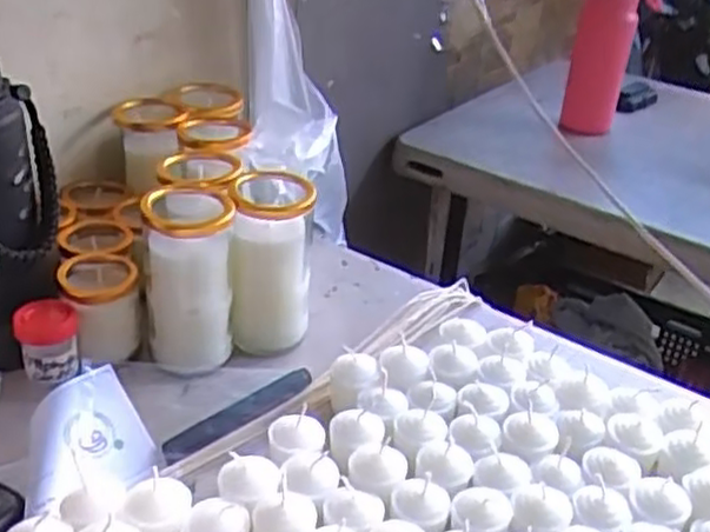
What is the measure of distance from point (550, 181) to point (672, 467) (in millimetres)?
628

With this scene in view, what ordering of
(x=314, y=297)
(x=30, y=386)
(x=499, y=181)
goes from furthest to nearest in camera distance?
(x=499, y=181) → (x=314, y=297) → (x=30, y=386)

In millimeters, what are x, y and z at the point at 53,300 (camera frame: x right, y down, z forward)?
(-234, 27, 652)

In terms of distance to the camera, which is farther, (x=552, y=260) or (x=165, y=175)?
(x=552, y=260)

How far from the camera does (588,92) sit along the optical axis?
4.137ft

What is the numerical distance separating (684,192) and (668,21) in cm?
175.5

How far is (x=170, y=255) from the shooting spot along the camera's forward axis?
64.3 centimetres

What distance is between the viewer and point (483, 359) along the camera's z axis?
0.667 m

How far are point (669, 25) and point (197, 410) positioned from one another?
2.442 meters

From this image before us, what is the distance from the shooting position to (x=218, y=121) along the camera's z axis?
0.841 meters

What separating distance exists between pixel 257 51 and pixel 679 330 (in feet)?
2.785

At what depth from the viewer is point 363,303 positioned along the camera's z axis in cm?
82.0

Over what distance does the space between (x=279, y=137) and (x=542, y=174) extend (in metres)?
0.504

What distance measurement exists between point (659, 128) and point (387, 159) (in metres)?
0.506

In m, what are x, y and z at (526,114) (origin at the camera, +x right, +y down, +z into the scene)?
(0.275, -0.242, 1.308)

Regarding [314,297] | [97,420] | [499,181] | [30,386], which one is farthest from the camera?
[499,181]

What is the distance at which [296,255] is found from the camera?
67.3cm

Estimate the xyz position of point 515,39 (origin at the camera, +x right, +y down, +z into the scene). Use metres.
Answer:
(0.344, -0.487, 1.758)

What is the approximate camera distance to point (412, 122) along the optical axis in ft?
4.382

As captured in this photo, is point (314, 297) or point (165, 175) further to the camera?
point (314, 297)

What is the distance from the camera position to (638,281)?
4.687ft

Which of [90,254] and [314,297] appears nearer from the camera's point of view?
[90,254]

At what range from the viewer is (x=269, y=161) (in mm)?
774
